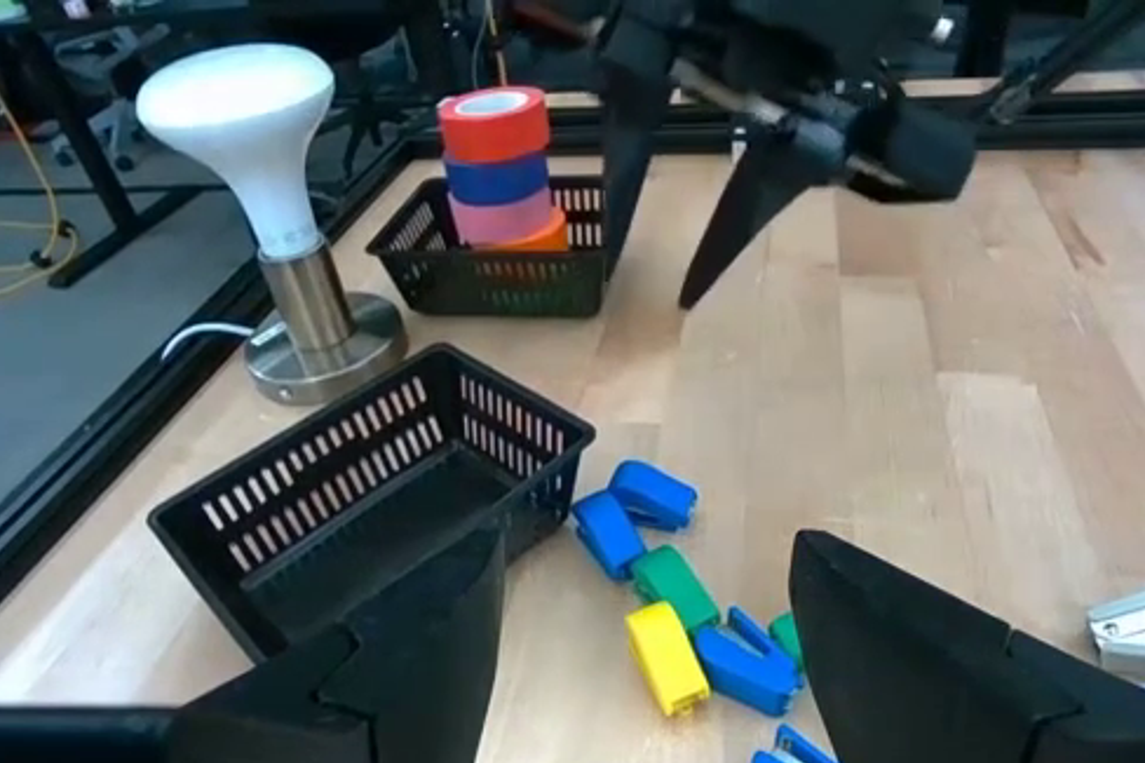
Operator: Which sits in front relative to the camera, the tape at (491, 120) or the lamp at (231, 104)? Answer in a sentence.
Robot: The lamp is closer.
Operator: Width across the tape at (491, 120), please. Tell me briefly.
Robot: 60 millimeters or so.
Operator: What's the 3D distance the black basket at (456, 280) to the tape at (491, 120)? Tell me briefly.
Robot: Around 101 millimeters, point to point.
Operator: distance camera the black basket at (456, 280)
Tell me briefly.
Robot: Estimated at 484 millimeters.
